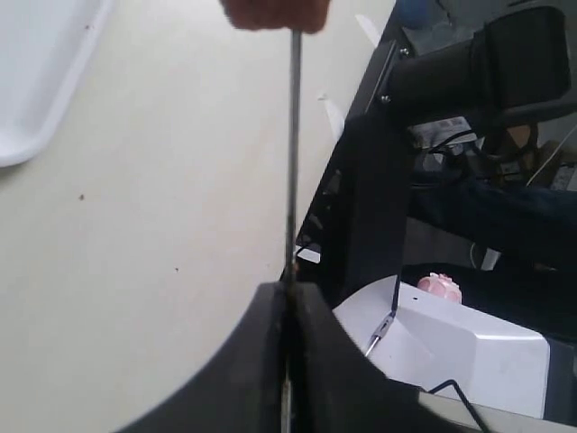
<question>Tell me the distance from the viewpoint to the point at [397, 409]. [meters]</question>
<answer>0.064 meters.</answer>
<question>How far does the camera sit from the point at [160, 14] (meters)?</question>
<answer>0.305 meters.</answer>
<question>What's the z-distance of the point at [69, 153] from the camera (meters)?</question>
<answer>0.256 meters.</answer>
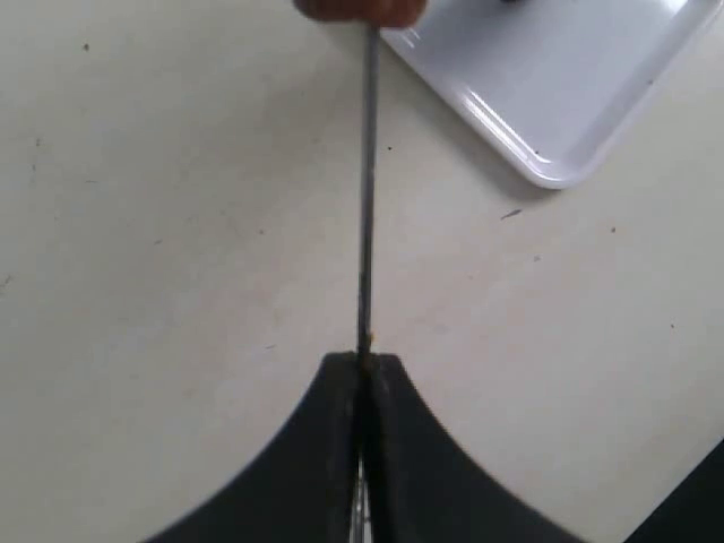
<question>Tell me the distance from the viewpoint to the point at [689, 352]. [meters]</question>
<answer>0.367 meters.</answer>
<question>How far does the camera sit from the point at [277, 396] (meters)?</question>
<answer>0.310 meters.</answer>
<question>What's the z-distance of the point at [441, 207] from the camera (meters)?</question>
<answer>0.325 meters.</answer>
